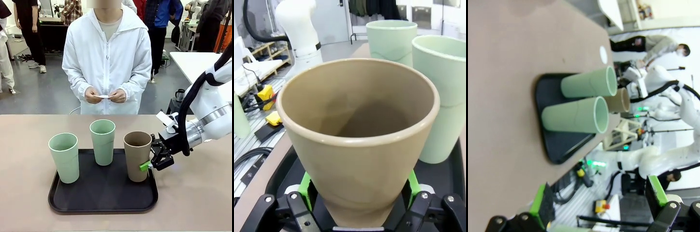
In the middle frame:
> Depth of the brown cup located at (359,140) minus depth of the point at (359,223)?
-5.8 cm
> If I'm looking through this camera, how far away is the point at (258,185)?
23.2 cm
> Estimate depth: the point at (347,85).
12.0 cm
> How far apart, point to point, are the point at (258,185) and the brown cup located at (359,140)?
25.0 cm
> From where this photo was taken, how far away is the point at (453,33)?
293.6 cm
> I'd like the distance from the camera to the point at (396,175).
7.6 cm
